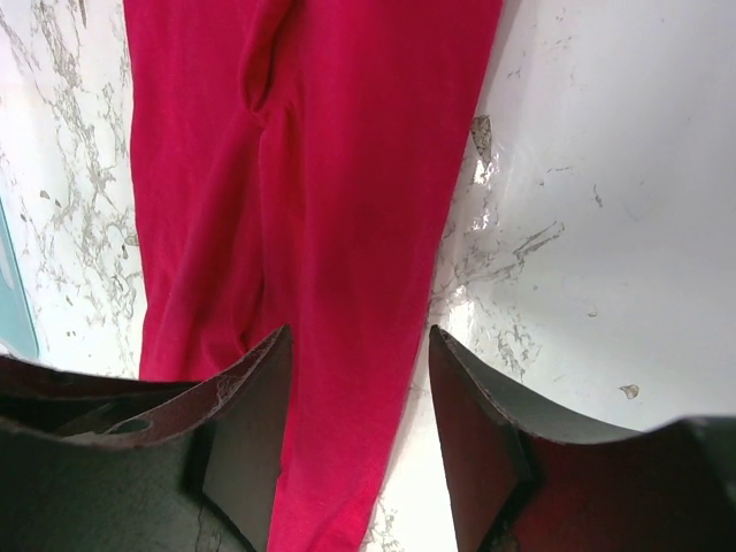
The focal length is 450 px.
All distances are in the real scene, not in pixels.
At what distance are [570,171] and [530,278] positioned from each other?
37 mm

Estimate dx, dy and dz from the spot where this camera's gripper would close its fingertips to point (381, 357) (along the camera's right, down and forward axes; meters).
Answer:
(0.008, 0.012, 0.037)

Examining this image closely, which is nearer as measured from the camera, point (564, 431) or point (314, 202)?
point (564, 431)

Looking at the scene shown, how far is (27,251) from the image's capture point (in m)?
0.41

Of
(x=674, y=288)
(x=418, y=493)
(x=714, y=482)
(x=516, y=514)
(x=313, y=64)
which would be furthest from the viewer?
(x=418, y=493)

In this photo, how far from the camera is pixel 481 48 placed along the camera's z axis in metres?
0.14

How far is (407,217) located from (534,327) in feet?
0.19

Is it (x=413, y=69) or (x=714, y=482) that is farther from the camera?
(x=413, y=69)

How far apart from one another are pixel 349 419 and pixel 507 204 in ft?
0.38

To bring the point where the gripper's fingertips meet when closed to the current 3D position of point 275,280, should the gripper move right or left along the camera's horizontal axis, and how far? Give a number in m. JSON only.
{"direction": "left", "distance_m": 0.040}

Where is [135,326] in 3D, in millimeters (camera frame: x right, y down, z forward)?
(-169, 36, 328)

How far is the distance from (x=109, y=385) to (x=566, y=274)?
17.5 cm

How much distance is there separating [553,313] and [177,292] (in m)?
0.19

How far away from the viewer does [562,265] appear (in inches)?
5.71

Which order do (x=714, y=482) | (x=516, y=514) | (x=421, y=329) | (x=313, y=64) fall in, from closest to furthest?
(x=714, y=482) → (x=516, y=514) → (x=313, y=64) → (x=421, y=329)

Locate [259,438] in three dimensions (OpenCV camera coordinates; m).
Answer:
(-0.024, 0.037, 0.101)

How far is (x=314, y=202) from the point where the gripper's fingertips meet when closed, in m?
0.06

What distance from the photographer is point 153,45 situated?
0.703 ft

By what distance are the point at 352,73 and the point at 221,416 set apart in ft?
0.38

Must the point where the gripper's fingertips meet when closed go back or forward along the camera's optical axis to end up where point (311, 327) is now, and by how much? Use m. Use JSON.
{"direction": "forward", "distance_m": 0.043}

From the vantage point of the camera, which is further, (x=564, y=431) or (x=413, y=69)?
(x=413, y=69)

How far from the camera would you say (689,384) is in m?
0.13

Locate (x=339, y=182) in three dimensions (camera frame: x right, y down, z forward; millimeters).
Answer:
(-9, -34, 164)

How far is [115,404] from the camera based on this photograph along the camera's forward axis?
0.17 m

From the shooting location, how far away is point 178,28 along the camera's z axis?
0.665ft

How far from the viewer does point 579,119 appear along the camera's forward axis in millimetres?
131

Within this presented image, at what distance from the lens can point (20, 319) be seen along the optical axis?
47.4cm
